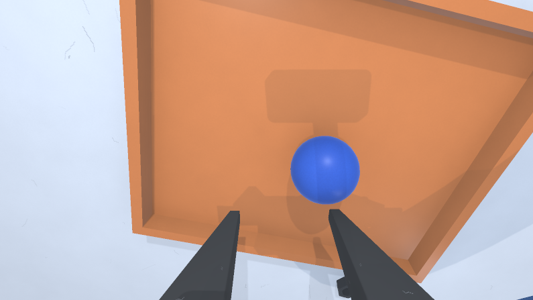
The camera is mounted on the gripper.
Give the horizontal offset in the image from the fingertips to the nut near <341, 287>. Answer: It comes to 5.4 cm to the right.
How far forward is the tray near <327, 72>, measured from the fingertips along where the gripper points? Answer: 3.5 cm or so.
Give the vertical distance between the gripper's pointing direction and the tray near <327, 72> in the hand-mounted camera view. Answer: Just 7.2 cm up.
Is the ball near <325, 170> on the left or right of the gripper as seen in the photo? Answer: Right, judging by the image.
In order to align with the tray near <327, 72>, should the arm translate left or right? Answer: Right, I think.
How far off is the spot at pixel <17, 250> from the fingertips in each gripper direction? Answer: The spot at pixel <17, 250> is 23.3 cm to the left, 8.4 cm down and 5.4 cm forward.
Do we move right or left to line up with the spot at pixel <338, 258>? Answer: Confirmed: right.
